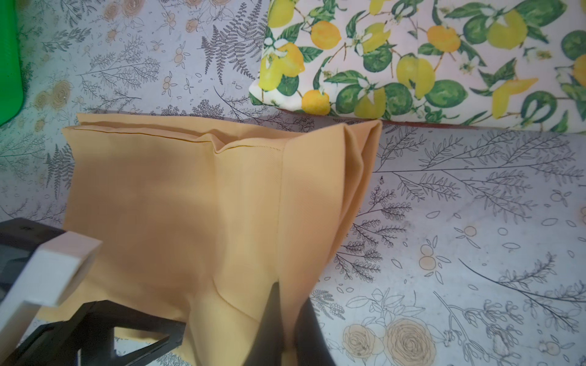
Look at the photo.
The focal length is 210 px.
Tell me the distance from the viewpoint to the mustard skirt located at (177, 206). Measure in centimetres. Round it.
The camera is 24 cm from the mustard skirt located at (177, 206).

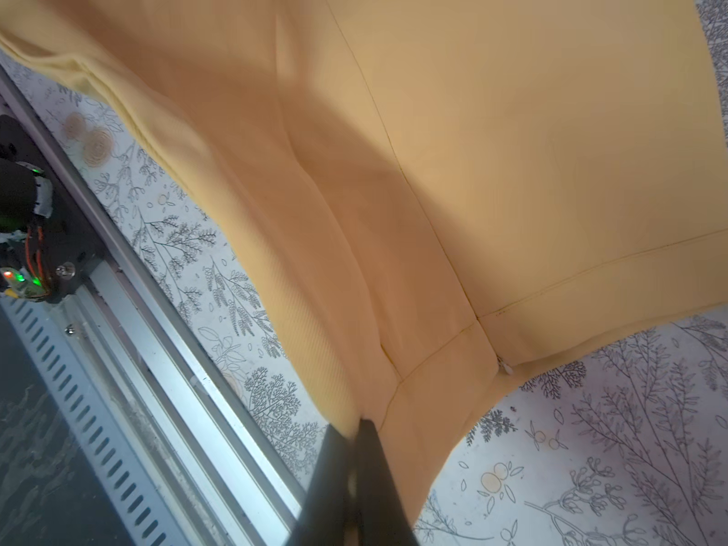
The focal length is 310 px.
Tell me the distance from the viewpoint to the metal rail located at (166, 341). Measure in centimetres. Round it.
The camera is 26 cm from the metal rail located at (166, 341).

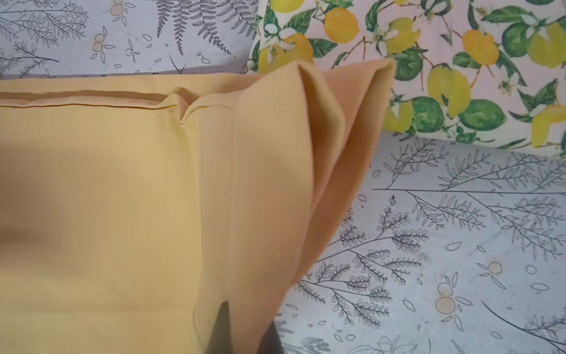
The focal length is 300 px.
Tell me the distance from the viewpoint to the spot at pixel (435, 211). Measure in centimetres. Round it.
The camera is 24 cm from the spot at pixel (435, 211).

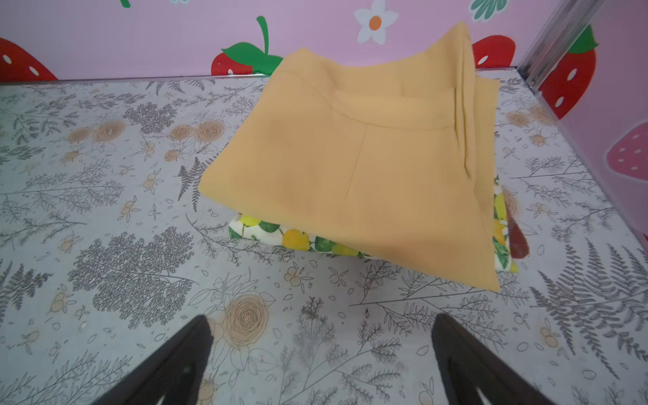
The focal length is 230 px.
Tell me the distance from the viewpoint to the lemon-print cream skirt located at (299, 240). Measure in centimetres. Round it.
The camera is 19 cm from the lemon-print cream skirt located at (299, 240).

